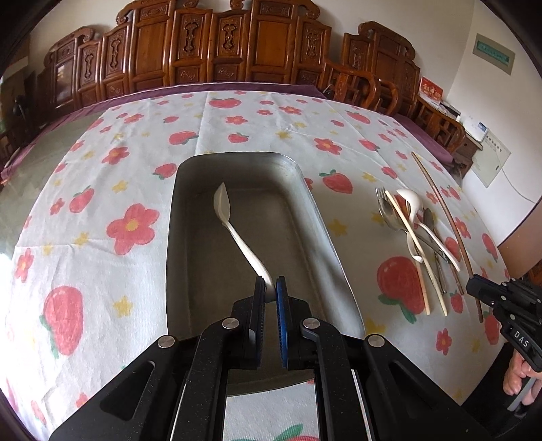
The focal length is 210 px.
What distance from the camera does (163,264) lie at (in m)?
0.179

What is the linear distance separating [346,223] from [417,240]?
0.336 feet

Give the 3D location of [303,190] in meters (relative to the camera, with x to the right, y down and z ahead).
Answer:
(0.031, -0.038, 0.192)

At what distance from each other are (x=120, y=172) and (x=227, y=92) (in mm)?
406

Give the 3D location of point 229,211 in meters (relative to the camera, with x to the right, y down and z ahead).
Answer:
(-0.039, -0.018, 0.191)

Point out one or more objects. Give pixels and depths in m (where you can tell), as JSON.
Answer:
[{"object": "white cloth", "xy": [102, 204], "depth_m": 0.208}, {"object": "grey metal tray", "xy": [315, 217], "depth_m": 0.173}, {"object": "white plastic spoon", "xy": [245, 247]}]

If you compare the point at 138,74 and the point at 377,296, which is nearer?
the point at 377,296

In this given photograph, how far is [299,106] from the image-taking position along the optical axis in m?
0.475

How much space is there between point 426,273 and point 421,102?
1585 millimetres

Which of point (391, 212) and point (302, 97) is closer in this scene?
point (391, 212)

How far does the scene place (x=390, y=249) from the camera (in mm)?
229

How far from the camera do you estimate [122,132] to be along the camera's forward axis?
0.318 m

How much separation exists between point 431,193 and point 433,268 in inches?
8.22

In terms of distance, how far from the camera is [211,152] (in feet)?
0.959

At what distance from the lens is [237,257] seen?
0.638 ft

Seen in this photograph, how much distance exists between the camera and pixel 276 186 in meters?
0.243

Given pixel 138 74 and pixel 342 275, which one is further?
pixel 138 74

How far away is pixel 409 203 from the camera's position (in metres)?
0.259
